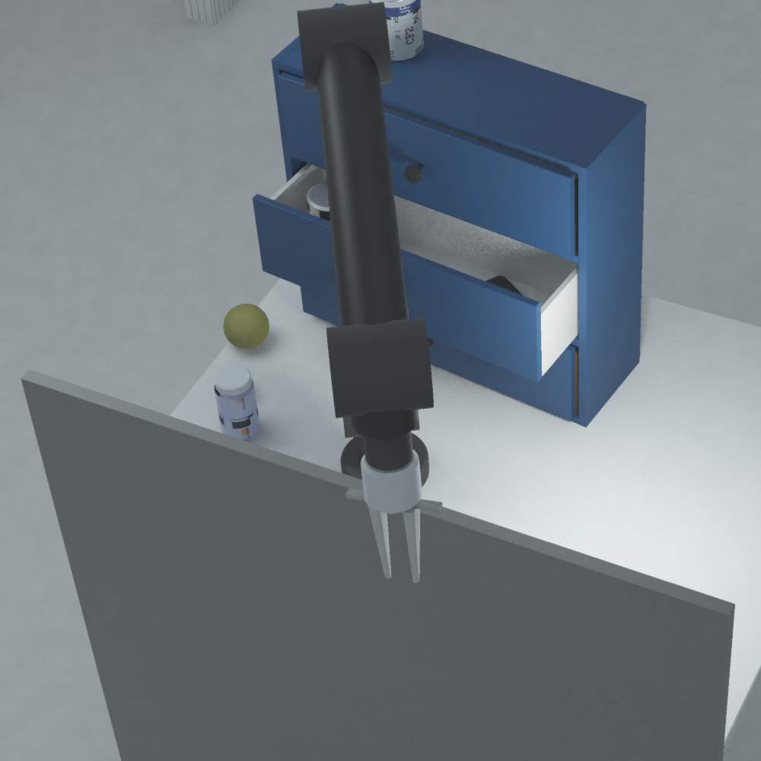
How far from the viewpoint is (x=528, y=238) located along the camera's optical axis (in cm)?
292.2

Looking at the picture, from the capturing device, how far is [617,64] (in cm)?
483.0

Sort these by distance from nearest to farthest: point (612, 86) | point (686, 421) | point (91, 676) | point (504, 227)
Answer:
point (504, 227) → point (686, 421) → point (91, 676) → point (612, 86)

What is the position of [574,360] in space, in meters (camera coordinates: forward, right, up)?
(3.044, 0.286, 0.030)

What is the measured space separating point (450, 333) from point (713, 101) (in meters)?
1.908

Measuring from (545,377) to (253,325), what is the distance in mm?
487

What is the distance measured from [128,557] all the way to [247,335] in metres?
0.456

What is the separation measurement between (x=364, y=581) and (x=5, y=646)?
1.164 m

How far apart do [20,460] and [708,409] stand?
1.495 meters

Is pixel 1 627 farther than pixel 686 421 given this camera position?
Yes

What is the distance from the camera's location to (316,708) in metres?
3.017

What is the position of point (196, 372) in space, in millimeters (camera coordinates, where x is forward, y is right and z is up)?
(4169, -372, 16)

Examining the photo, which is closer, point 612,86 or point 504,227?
point 504,227

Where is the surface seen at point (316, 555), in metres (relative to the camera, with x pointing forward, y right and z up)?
(2.757, -0.086, -0.235)

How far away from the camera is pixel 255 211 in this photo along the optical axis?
3.091m

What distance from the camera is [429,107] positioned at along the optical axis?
2909mm

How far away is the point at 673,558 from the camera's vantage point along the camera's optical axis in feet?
9.619

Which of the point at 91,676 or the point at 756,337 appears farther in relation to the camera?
the point at 91,676

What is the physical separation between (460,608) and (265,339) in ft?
2.525

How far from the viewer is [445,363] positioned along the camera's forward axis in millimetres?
3212

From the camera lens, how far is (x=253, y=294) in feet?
14.201

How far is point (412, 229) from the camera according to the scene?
3.178 meters

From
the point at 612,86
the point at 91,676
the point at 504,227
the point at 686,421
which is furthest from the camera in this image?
the point at 612,86
